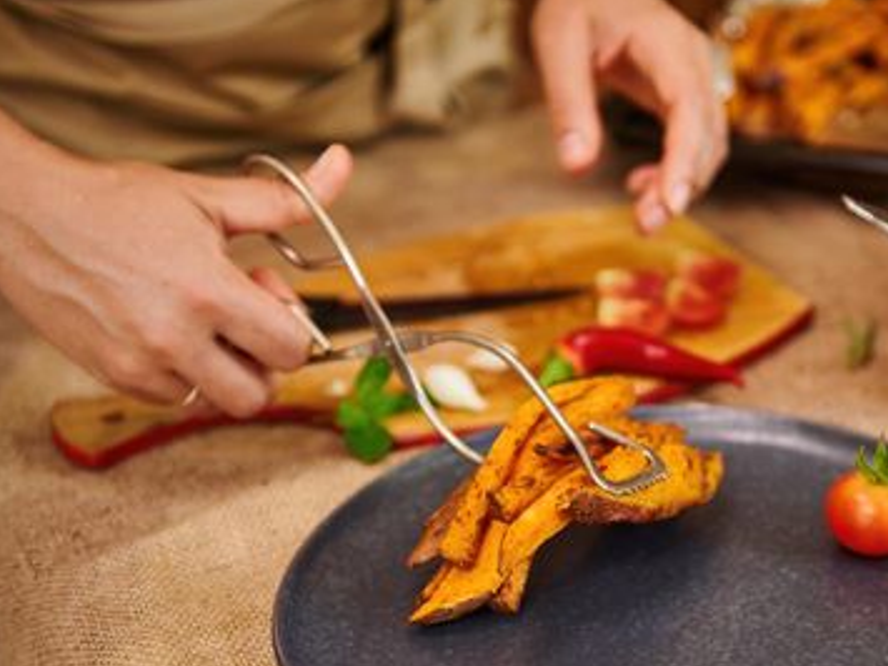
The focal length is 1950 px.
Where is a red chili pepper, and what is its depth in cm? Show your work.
Position in the image: (629, 356)
Edges: (554, 351), (739, 371)
Apparent span = sqrt((739 - 554)^2 + (371 - 351)^2) = 186 px
Real span: about 8.0 cm
Depth = focal length * real span / apparent span = 1950 * 8.0 / 186 = 83.9 cm
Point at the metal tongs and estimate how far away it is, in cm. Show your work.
Position in the image: (428, 339)
Edges: (243, 169), (639, 489)
Apparent span = sqrt((639 - 243)^2 + (489 - 169)^2) = 509 px
Real span: about 19.2 cm
Depth = focal length * real span / apparent span = 1950 * 19.2 / 509 = 73.6 cm
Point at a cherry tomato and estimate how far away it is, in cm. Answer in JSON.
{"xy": [879, 502], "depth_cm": 70.2}
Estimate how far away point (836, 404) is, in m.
0.847
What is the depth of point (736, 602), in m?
0.698
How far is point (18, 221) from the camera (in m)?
0.737
